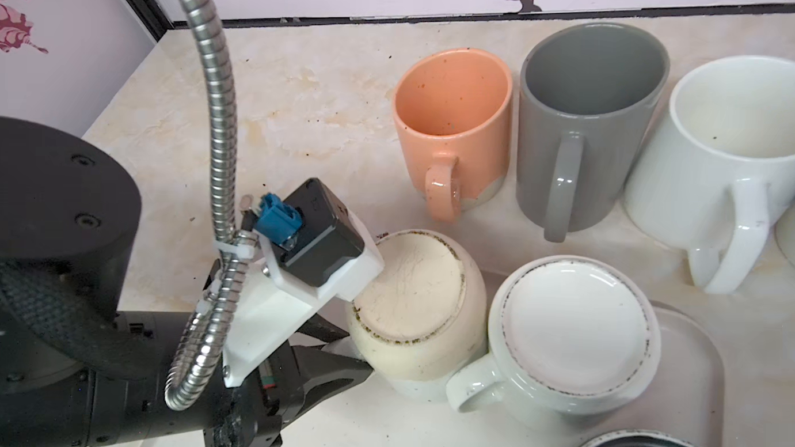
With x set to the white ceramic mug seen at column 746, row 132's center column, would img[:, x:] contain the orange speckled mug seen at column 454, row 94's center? no
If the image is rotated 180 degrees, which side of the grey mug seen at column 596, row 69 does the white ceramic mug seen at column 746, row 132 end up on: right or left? left
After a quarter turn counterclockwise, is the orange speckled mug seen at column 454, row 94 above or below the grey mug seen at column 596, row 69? below
